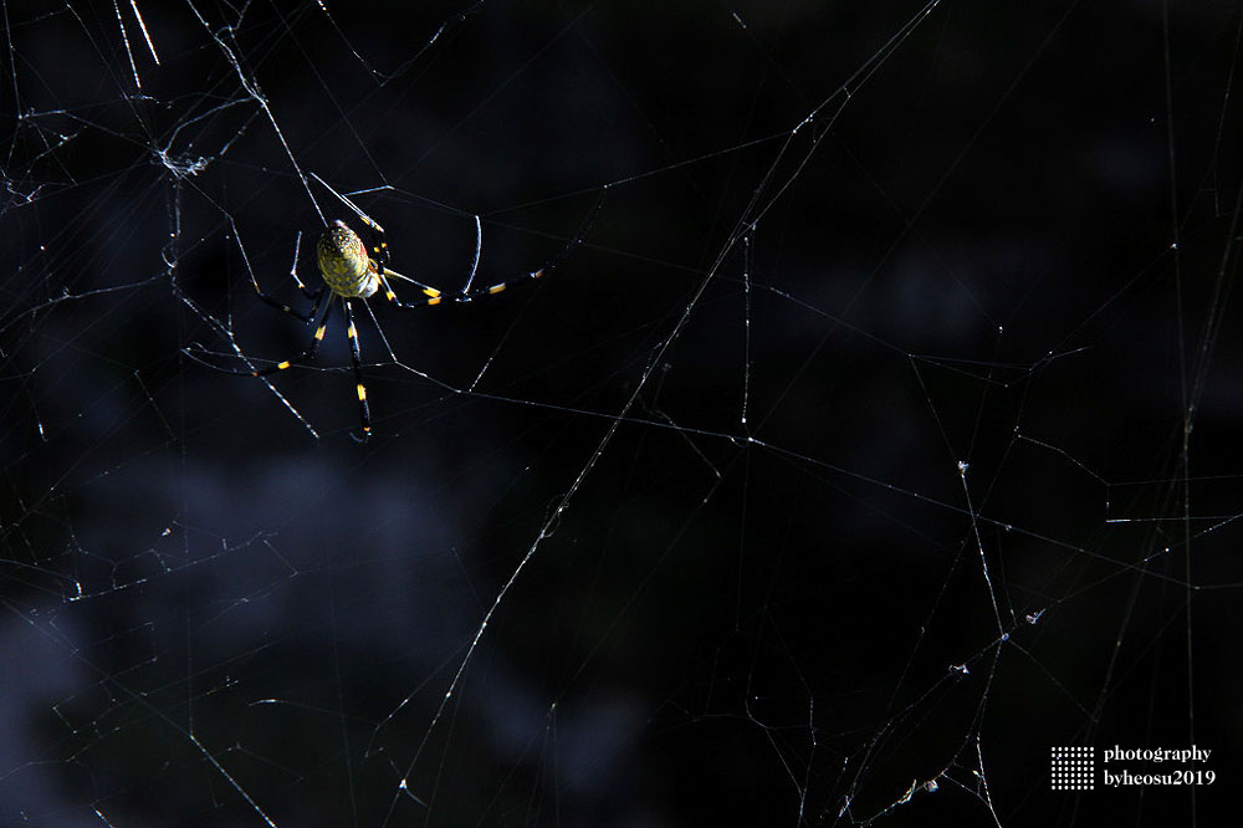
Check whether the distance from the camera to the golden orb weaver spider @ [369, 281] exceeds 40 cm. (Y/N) N.
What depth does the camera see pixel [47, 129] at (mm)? 207 mm.
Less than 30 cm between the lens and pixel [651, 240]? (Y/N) Y.
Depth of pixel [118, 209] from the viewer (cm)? 21.4 cm.
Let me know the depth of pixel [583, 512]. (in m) 0.220 m.
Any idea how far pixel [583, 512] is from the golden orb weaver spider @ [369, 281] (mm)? 64 mm.
